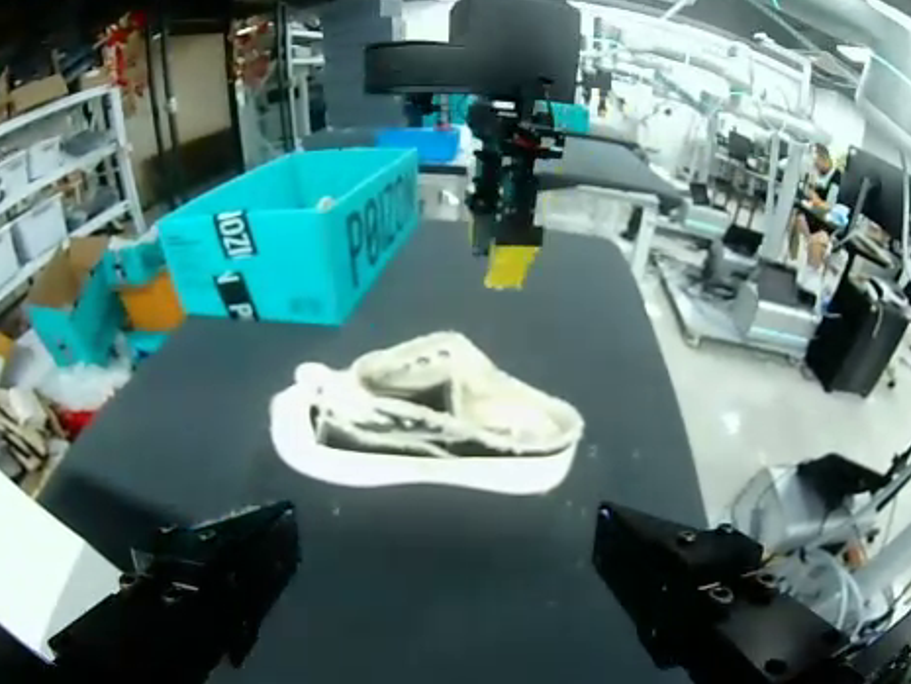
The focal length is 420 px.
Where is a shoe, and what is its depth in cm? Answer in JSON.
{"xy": [422, 412], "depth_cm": 26.9}
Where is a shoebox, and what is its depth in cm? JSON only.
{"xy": [283, 245], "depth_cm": 45.2}
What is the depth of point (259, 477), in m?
0.339
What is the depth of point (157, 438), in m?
0.368
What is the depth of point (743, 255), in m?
1.836
